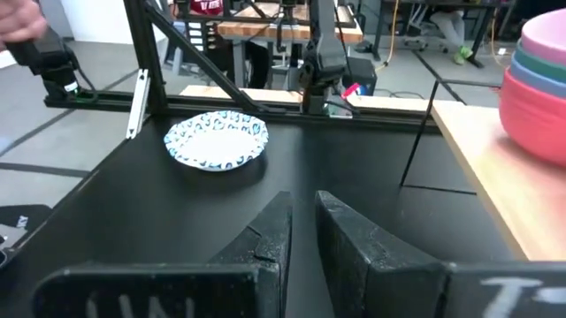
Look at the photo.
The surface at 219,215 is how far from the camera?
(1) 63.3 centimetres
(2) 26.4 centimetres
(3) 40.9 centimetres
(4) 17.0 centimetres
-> (3)
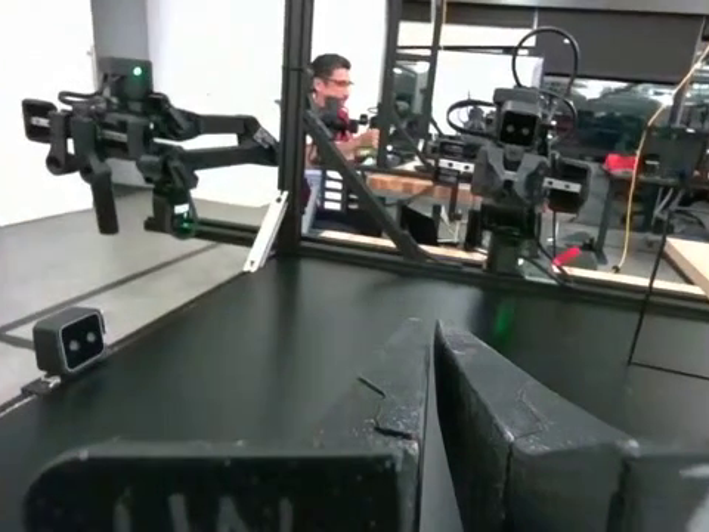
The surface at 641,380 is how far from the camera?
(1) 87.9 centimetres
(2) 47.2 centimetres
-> (2)
